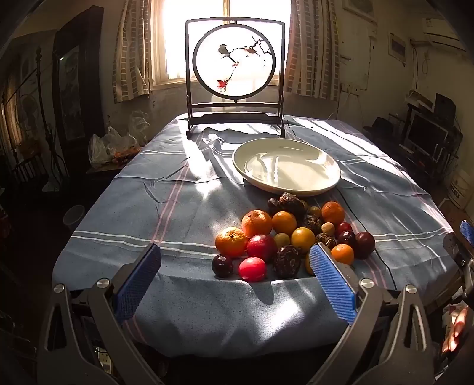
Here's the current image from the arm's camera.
In the real world, how wide is the bright red fruit @ (252, 269)? A rough figure will do. -> Approximately 3 cm.
Camera-to-bright red fruit @ (252, 269) range? A rough figure will do. -> Approximately 20 cm.
Compute the depth of the white plate in camera coordinates. A rough figure will do. -> Approximately 44 cm.
How far is it from the white plate @ (275, 165) over to the bright red fruit @ (252, 269)? A rough figure will do. -> Approximately 30 cm.
